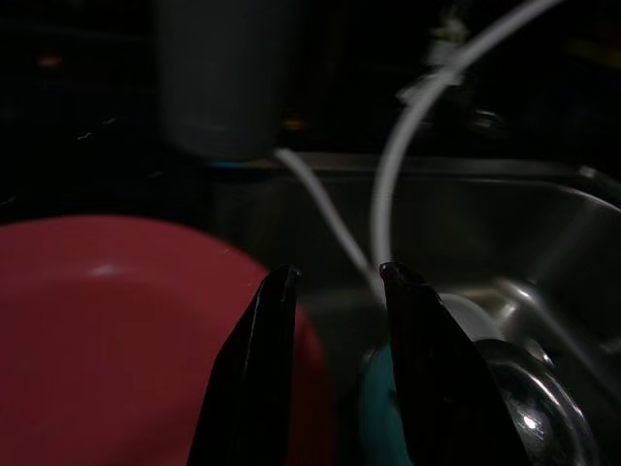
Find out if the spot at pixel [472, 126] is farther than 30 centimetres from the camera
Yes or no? Yes
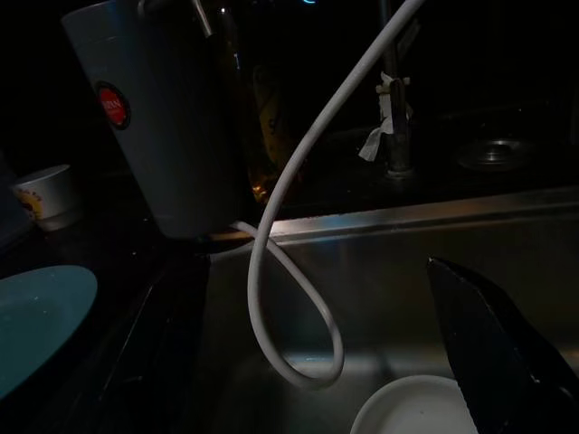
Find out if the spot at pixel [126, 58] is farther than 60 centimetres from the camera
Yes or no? No
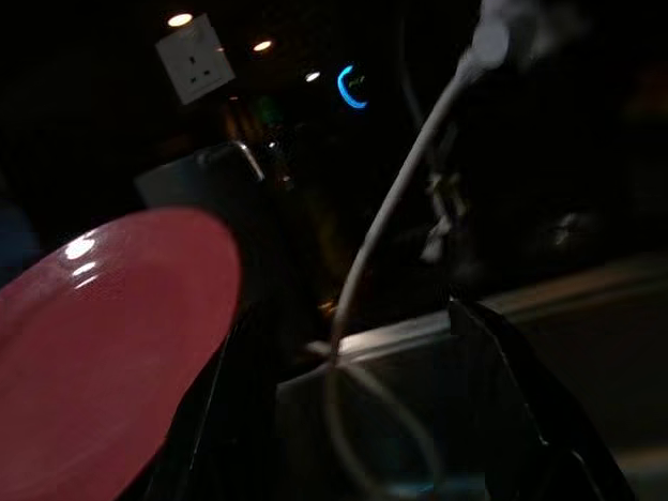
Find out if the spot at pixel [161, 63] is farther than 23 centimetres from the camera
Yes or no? Yes
